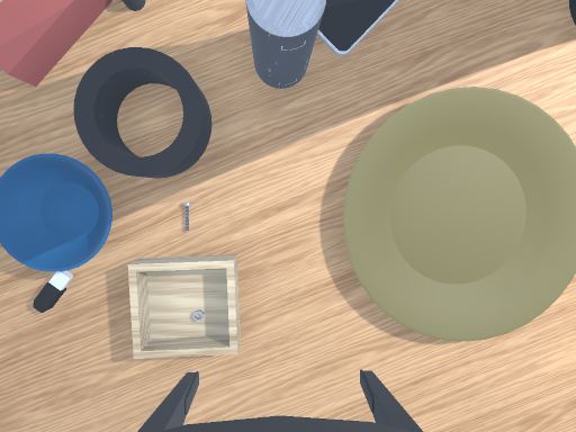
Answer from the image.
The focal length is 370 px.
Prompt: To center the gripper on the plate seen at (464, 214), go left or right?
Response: right

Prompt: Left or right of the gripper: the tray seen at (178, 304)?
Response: left

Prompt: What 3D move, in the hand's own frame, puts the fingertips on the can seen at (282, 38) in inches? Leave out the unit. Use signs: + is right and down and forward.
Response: [+0.1, -6.0, +5.8]

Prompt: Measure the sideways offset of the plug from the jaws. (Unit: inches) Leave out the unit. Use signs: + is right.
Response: -8.7

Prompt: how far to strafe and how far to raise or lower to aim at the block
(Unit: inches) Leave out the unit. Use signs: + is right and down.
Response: [-8.1, -7.3]

